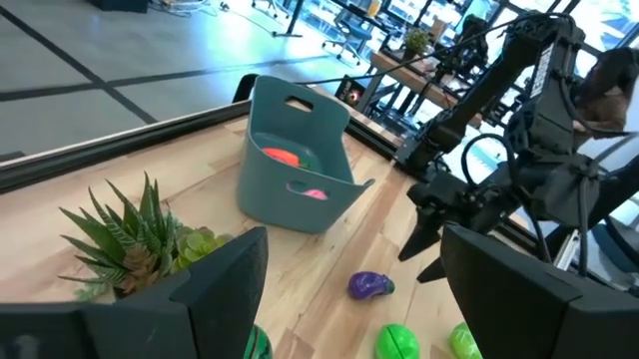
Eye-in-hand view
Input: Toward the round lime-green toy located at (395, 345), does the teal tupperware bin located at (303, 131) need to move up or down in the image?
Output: Down.
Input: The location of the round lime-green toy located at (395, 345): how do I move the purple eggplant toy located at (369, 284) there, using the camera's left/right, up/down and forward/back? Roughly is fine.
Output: Right 19 millimeters, down 46 millimeters, back 70 millimeters.
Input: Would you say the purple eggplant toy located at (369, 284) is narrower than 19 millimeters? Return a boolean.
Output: False
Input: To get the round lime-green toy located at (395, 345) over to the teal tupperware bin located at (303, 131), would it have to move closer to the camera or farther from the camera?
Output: Farther.
